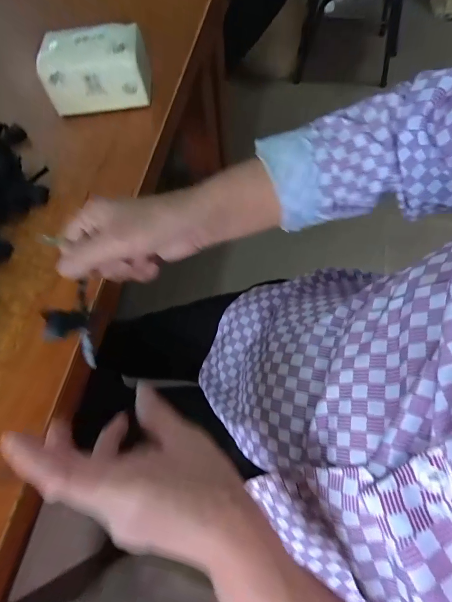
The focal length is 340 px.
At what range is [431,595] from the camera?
0.532ft

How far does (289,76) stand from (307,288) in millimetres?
1257

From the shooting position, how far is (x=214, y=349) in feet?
1.435

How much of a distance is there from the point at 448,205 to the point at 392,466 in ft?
0.776

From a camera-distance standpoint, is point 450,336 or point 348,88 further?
point 348,88

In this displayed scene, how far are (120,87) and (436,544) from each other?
1.838 ft

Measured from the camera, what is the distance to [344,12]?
1.251 meters

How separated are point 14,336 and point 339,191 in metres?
0.348

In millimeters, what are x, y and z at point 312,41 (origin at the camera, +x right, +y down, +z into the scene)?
(315, -942, 1234)

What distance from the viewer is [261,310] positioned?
42.1cm

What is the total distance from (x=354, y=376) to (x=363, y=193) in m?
0.165

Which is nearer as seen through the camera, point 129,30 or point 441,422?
point 441,422

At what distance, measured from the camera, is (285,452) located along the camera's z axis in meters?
0.271

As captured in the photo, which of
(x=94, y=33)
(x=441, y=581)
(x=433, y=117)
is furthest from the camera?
(x=94, y=33)

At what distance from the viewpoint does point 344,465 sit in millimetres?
227

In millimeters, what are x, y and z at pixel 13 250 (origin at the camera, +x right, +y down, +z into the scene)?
(-247, -59, 398)

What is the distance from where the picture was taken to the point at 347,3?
1190 mm

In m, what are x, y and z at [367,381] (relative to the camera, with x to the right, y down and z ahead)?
(0.097, 0.055, 0.234)

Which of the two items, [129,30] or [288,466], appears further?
[129,30]

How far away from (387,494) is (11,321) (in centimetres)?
36.9

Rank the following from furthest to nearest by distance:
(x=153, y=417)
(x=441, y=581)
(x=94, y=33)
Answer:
(x=94, y=33)
(x=153, y=417)
(x=441, y=581)

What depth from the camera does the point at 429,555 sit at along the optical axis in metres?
0.165

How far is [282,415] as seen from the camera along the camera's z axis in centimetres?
28.1
